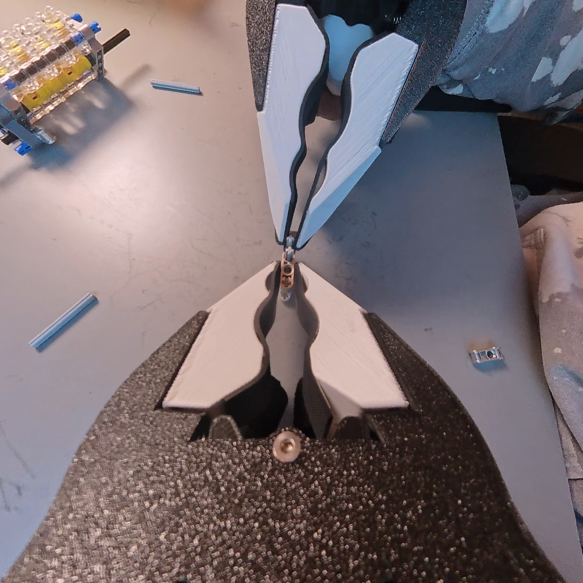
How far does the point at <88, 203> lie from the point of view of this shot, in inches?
The point at <88, 203> is at a depth of 6.7in.
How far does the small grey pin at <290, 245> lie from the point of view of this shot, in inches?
The small grey pin at <290, 245> is at a depth of 5.6in.
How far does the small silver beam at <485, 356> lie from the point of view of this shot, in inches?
The small silver beam at <485, 356> is at a depth of 6.6in.
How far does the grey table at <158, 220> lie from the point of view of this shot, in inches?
The grey table at <158, 220> is at a depth of 6.9in.
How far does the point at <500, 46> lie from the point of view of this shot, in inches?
The point at <500, 46> is at a depth of 7.4in.
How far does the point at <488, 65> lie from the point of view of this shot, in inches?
The point at <488, 65> is at a depth of 7.9in.
